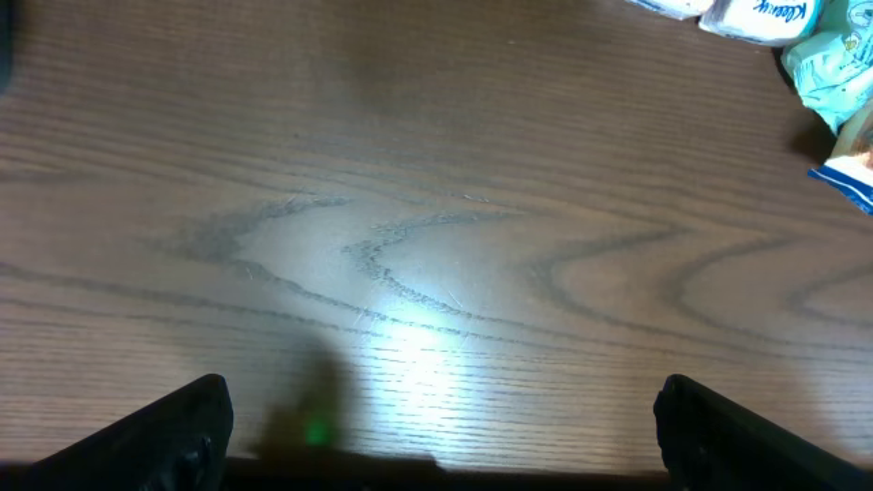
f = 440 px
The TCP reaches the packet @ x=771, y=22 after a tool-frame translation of 0.181 metres right, 0.077 metres up and 0.197 metres forward.
